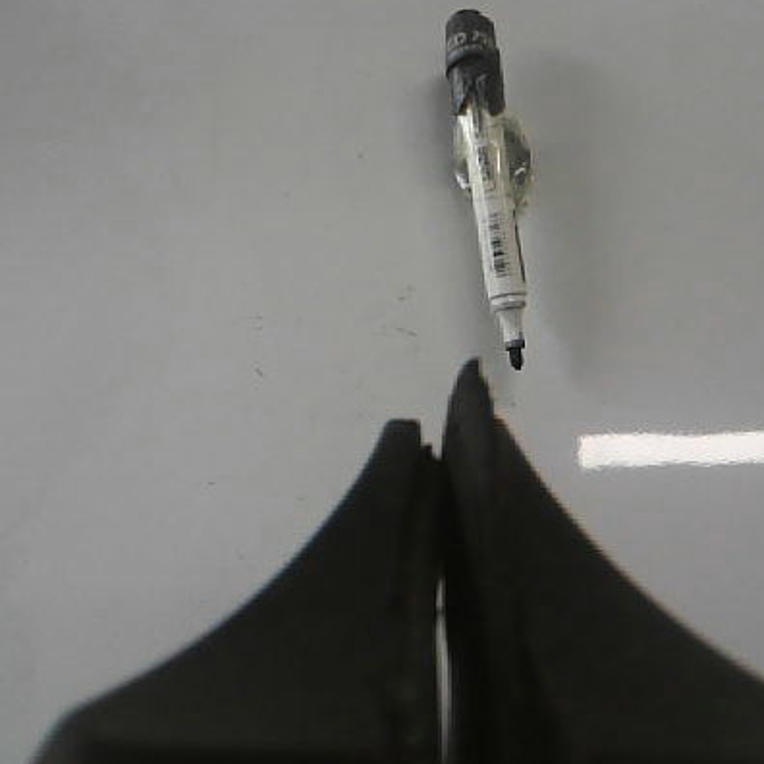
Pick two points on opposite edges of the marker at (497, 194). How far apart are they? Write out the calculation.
Physical size ≈ 13.6 cm
Edge pixels: (471, 10), (522, 367)
Size in pixels = sqrt((522 - 471)^2 + (367 - 10)^2) = 361 px
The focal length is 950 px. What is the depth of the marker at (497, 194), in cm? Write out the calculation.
Depth = focal length * physical size / size in pixels = 950 * 13.6 / 361 = 35.8 cm
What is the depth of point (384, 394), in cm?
35.2
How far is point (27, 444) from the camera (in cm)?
36.0
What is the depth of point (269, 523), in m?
0.34
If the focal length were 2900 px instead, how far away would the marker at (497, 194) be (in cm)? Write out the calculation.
Depth = focal length * physical size / size in pixels = 2900 * 13.6 / 361 = 109.3 cm
